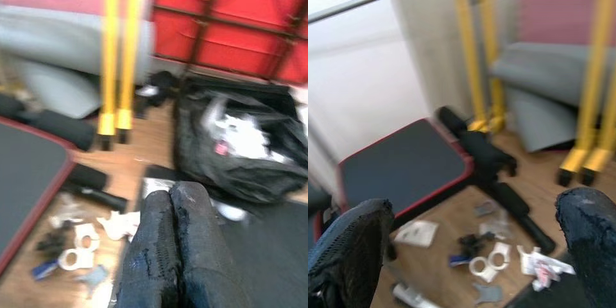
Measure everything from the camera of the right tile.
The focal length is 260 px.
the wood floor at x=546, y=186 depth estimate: 102 cm.
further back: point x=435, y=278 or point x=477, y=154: Point x=435, y=278.
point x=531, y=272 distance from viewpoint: 81 cm.
